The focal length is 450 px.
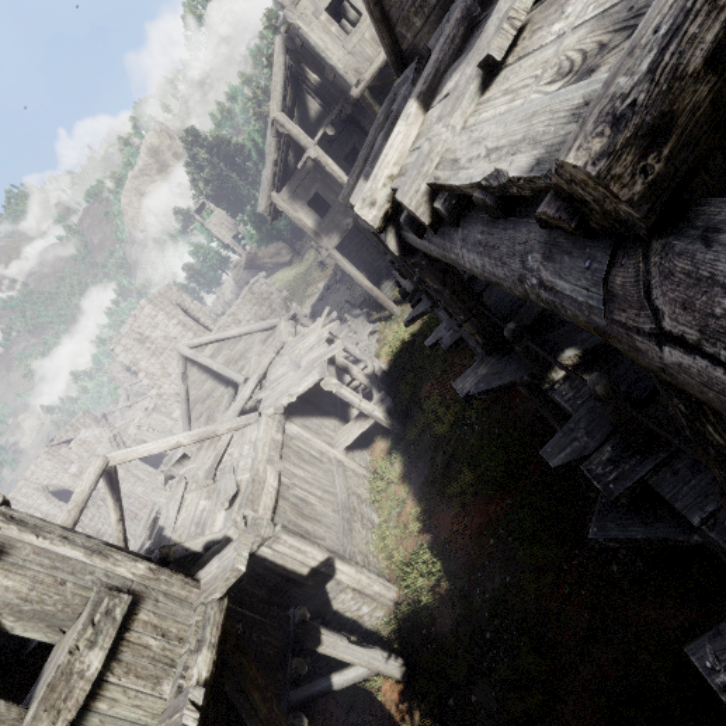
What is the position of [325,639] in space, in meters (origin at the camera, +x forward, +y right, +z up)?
(8.67, -0.74, -5.45)

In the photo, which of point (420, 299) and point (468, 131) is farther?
point (420, 299)

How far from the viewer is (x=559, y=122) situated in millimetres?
1864

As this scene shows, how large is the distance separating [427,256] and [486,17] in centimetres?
233

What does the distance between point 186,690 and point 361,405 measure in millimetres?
11543

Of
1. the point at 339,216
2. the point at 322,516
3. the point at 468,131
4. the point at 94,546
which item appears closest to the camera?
the point at 468,131

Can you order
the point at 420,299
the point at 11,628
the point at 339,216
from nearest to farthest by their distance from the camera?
the point at 11,628, the point at 420,299, the point at 339,216

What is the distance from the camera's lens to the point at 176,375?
104ft

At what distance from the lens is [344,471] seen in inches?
600

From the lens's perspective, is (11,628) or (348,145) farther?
(348,145)

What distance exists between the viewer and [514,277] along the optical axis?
8.07 ft

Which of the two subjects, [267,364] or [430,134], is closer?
[430,134]

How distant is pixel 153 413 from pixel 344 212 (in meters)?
34.2

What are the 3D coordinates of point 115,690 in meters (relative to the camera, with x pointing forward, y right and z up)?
(3.71, -2.04, -2.72)

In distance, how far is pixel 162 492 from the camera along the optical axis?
16159 millimetres

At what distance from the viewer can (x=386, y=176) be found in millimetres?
5146

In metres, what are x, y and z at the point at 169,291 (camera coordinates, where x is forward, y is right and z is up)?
(33.64, -14.09, 5.15)

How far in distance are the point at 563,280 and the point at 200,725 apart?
4531mm

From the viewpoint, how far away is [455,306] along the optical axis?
19.0 feet

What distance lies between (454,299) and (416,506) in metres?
8.45

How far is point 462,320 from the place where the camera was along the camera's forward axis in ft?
19.2

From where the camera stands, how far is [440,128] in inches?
135

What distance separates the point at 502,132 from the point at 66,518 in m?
14.5
